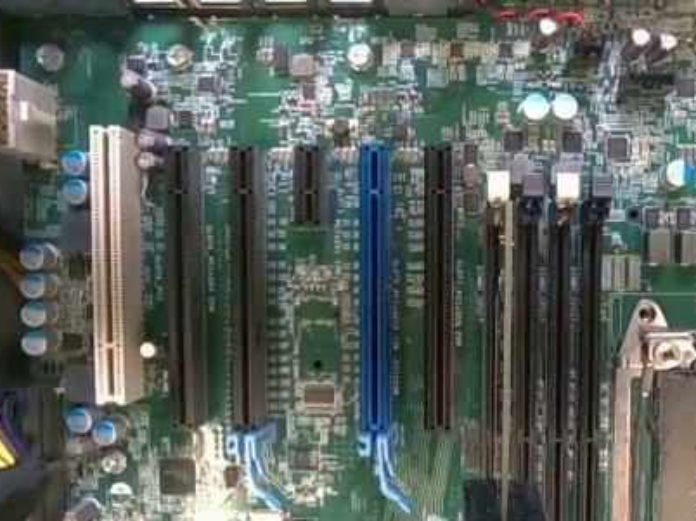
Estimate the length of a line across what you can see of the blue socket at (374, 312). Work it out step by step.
Physical size: about 10.8 cm
Endpoints: (364, 145), (386, 499)
Size in the image = sqrt((386 - 364)^2 + (499 - 145)^2) = 355 px
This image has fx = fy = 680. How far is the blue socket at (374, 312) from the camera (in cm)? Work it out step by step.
Distance = focal length * physical size / size in the image = 680 * 10.8 / 355 = 20.7 cm
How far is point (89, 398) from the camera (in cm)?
21.6
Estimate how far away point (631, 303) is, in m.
0.221
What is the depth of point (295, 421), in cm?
22.3
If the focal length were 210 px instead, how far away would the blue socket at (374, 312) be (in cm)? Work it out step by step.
Distance = focal length * physical size / size in the image = 210 * 10.8 / 355 = 6.4 cm
